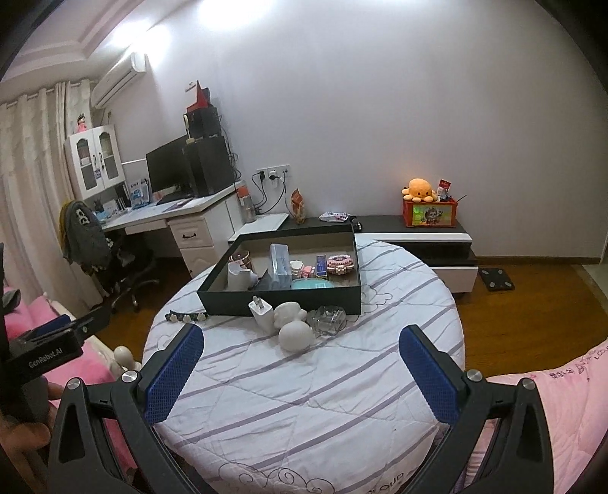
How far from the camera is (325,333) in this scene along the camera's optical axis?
328 millimetres

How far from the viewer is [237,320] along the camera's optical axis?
1.273 ft

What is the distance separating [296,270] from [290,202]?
126.2 cm

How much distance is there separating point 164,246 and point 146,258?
42.3cm

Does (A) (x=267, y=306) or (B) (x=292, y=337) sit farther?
(A) (x=267, y=306)

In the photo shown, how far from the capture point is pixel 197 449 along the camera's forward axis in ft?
0.622

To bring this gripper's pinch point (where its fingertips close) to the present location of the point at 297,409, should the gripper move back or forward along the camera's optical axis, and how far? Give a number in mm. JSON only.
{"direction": "forward", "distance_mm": 103}

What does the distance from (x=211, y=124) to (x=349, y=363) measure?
1.568 m

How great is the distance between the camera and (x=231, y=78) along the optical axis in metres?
1.222

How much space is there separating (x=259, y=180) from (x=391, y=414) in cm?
161.8

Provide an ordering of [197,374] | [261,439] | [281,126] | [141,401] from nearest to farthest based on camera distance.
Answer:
[141,401] → [261,439] → [197,374] → [281,126]

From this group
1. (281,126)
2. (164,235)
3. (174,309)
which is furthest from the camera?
(164,235)

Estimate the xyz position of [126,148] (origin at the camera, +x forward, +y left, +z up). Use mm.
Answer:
(1705, 1770, 1148)

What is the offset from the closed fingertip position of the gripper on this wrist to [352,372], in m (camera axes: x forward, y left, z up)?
(0.136, -0.064, -0.104)

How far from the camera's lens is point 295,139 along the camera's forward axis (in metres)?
1.389

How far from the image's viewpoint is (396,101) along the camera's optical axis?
1.097 m

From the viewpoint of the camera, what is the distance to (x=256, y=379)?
0.917ft

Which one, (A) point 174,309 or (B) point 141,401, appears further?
(A) point 174,309

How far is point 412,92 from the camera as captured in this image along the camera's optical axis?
3.382ft

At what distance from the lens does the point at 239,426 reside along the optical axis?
216 millimetres

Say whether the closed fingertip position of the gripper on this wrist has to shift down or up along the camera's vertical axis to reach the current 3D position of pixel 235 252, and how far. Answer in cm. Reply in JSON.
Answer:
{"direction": "up", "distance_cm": 5.6}

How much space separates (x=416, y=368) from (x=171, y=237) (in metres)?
2.456

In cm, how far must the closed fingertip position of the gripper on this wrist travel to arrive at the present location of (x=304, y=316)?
20.8

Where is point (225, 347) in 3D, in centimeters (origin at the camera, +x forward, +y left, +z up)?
(33.3, 11.6, -13.5)

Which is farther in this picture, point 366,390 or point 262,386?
point 262,386

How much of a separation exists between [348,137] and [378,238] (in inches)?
26.17

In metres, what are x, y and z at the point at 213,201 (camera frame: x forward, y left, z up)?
(1.300, 0.511, 0.350)
